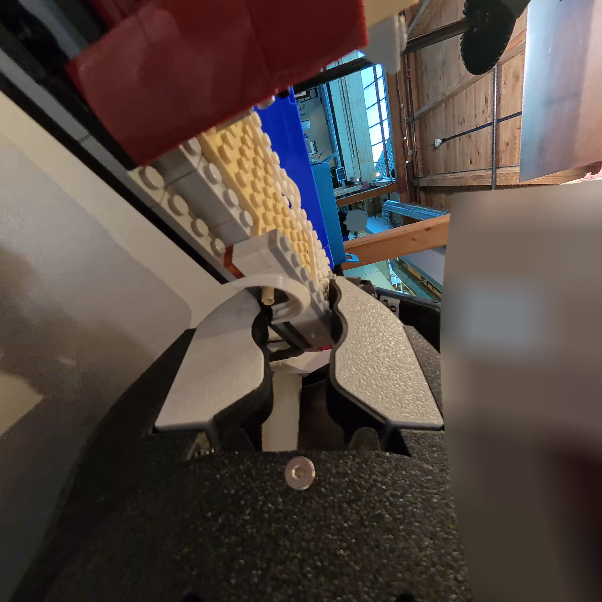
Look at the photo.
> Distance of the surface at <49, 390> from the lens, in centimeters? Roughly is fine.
8 cm
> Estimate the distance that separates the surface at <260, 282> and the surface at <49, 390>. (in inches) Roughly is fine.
3 in
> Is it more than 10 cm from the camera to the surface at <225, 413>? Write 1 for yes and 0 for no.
0
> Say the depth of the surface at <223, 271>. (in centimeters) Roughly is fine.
8 cm
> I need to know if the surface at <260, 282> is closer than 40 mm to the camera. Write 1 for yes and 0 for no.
0
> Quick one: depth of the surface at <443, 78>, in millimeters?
4058 mm
